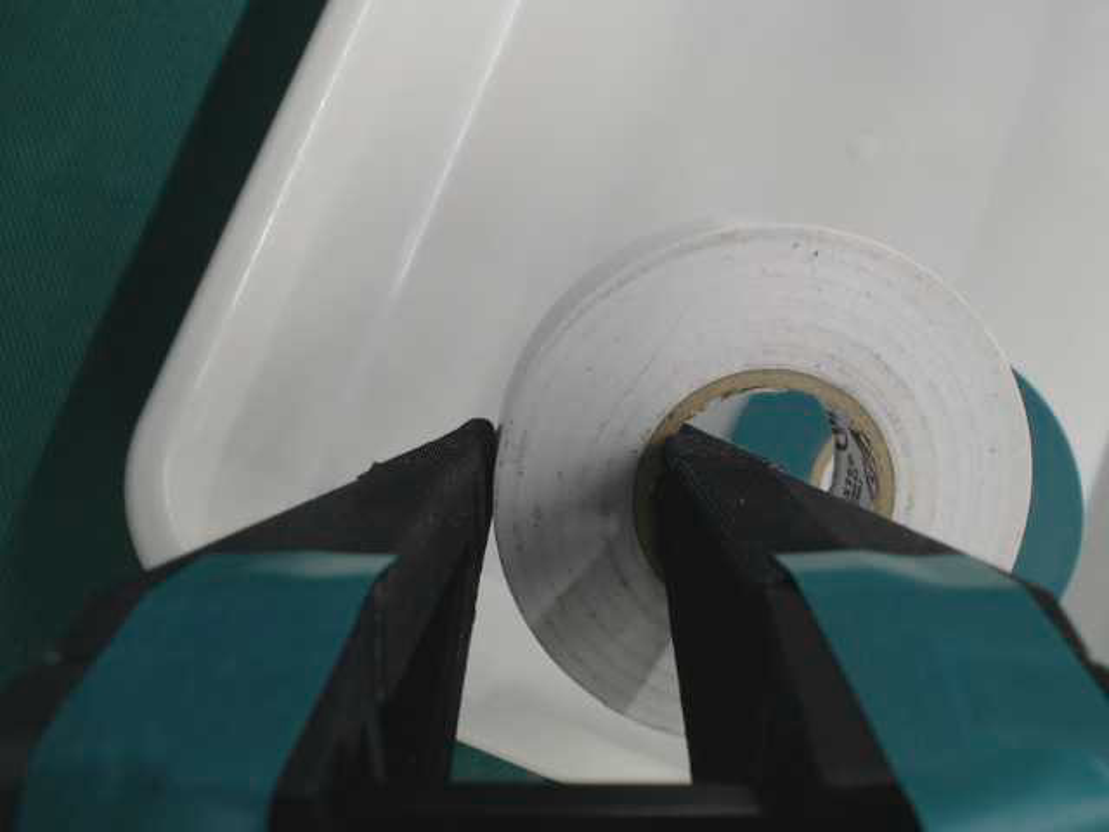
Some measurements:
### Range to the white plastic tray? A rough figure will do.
About 25 cm.

